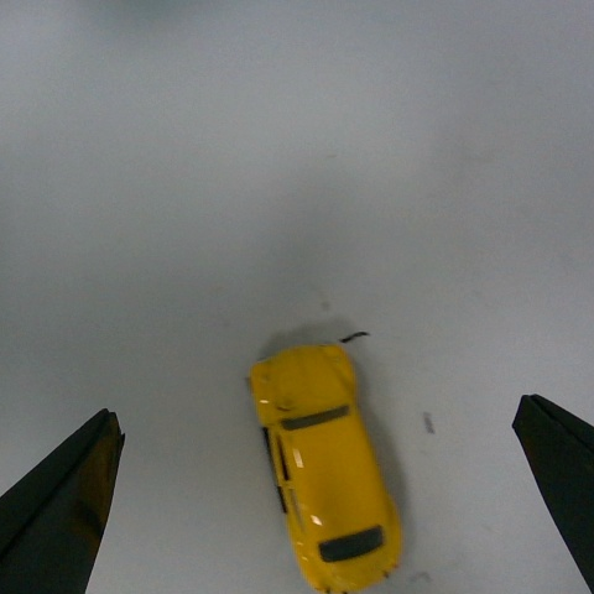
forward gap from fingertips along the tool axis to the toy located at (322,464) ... 0.06 metres
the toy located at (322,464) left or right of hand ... right
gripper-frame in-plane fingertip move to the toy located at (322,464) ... 0.02 metres to the right; 0.08 metres down
